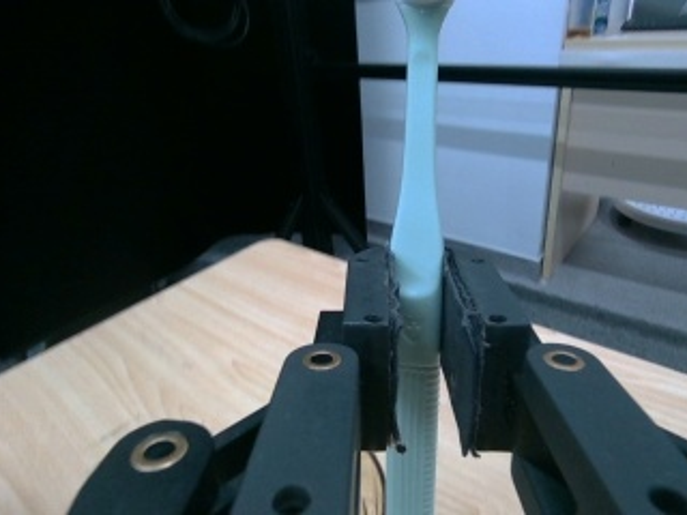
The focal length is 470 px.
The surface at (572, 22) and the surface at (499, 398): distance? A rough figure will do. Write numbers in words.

One hundred thirty-two centimetres

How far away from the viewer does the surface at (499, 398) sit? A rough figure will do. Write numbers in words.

Eight centimetres

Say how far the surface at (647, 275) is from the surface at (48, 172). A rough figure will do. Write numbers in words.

One hundred seventy centimetres

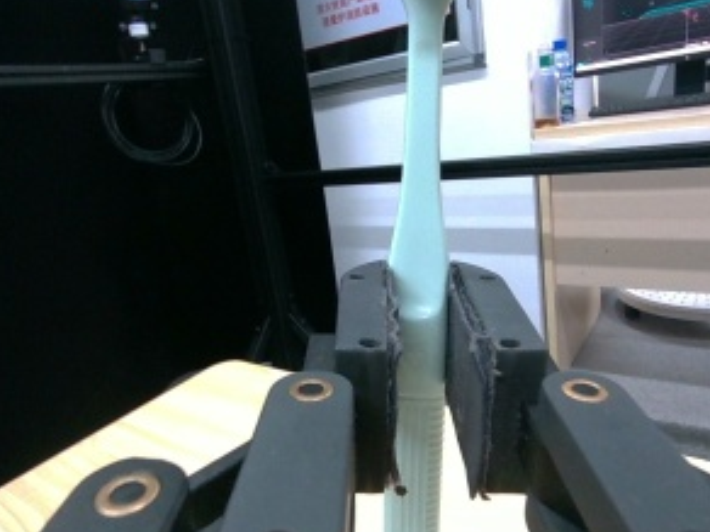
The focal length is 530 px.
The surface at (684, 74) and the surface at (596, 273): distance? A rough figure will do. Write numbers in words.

Sixty-four centimetres

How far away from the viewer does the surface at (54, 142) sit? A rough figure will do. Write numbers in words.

One hundred nineteen centimetres

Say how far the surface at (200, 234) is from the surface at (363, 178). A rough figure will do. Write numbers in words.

Fifty-one centimetres

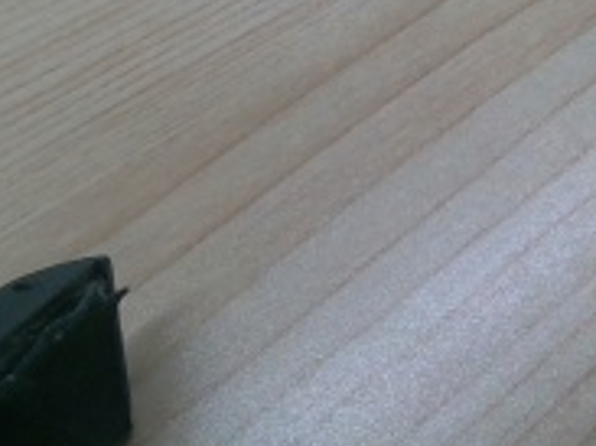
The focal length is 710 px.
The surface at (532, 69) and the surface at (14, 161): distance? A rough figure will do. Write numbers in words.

Nine centimetres

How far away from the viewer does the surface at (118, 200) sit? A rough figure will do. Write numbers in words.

Twelve centimetres

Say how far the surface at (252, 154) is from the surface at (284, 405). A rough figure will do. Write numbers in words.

Four centimetres

